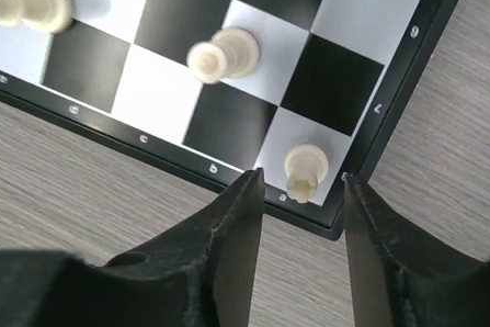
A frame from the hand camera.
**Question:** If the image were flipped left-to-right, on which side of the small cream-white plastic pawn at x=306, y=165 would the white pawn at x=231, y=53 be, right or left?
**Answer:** right

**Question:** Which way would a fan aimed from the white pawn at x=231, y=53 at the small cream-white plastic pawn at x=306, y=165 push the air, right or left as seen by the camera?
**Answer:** right

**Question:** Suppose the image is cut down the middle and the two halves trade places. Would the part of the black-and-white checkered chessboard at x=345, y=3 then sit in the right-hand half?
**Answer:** no

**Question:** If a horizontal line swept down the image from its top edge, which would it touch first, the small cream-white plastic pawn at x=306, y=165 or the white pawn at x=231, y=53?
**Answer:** the white pawn

